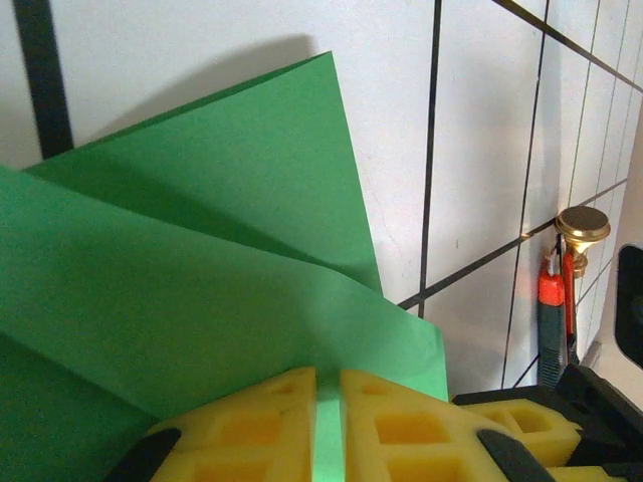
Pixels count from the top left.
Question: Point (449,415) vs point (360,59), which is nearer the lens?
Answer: Point (449,415).

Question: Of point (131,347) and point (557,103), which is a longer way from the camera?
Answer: Point (557,103).

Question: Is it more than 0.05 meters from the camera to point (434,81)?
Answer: Yes.

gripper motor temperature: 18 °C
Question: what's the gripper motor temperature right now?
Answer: 18 °C

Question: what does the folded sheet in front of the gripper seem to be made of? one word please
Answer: paper

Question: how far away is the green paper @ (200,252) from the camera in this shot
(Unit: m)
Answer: About 0.066 meters.

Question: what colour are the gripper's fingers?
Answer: yellow, with some black

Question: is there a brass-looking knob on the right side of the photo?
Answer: yes, there is

